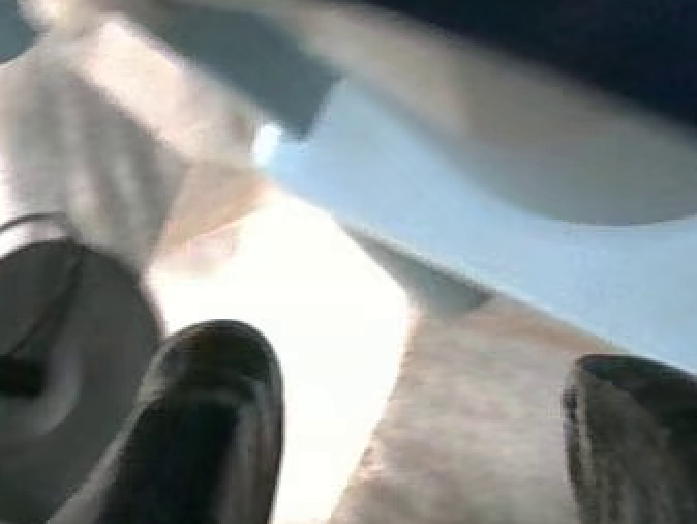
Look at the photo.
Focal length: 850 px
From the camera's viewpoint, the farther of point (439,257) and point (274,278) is point (274,278).
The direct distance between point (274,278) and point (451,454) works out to 23.8 cm.
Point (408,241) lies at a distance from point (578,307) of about 9.8 cm.
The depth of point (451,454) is 70.0 cm.
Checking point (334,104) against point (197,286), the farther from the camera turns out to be point (197,286).
